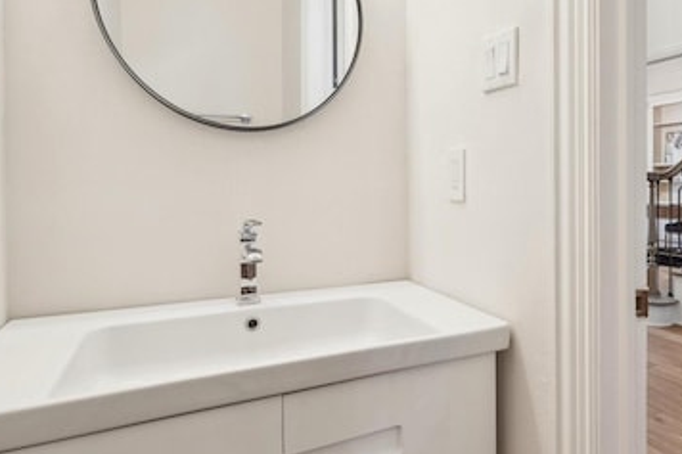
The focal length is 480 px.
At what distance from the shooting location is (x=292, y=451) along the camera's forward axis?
0.86m

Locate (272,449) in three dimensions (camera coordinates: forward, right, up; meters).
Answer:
(0.85, -0.10, -0.37)

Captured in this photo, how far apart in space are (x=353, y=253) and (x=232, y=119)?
494mm

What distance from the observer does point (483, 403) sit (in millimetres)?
953

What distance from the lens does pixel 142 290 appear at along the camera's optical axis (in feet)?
4.29

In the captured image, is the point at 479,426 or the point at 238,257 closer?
the point at 479,426

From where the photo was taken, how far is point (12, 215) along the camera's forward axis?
123cm

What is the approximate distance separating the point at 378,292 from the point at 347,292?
0.09 meters

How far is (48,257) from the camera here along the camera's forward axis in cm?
126

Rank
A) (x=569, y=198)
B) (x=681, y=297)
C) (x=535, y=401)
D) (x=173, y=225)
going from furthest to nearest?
(x=681, y=297) → (x=173, y=225) → (x=535, y=401) → (x=569, y=198)

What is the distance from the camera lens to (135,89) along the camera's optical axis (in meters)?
1.29

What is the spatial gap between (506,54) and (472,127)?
7.7 inches

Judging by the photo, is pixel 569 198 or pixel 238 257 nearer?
pixel 569 198

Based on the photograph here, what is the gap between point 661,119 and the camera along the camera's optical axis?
4615mm

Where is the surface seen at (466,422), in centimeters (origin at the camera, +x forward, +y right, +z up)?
(94, 26, -39)

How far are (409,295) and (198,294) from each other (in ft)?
1.77

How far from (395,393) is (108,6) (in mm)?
1117

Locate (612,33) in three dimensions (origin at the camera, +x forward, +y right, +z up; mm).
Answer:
(699, 447, 319)

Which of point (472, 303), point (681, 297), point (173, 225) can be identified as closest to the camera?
point (472, 303)

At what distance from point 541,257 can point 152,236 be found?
944 millimetres

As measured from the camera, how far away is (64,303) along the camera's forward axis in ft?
4.16

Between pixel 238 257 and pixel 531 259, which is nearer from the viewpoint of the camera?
pixel 531 259

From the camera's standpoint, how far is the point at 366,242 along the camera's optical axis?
1.44 metres
